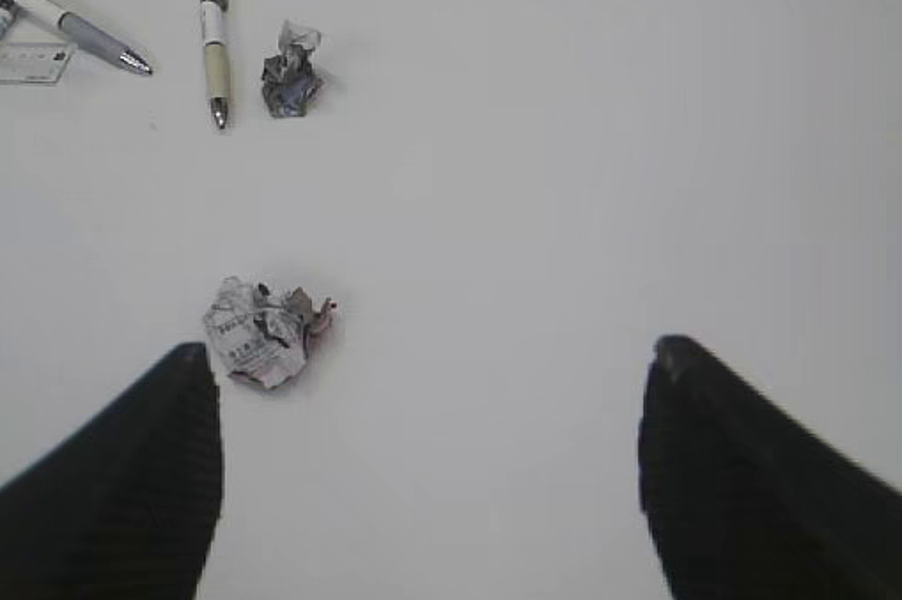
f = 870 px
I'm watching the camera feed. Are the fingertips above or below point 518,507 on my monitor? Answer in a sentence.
In the photo, the fingertips are above point 518,507.
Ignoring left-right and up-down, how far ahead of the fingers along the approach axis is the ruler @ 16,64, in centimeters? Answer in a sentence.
Only counting the approach direction, the ruler @ 16,64 is forward of the fingertip plane by 34 centimetres.
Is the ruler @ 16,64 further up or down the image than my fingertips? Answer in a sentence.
In the image, the ruler @ 16,64 appears further up.
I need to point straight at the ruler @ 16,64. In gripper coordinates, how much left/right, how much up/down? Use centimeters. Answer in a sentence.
The in-plane displacement from the gripper axis to the ruler @ 16,64 amounts to 20 centimetres to the left and 6 centimetres down.
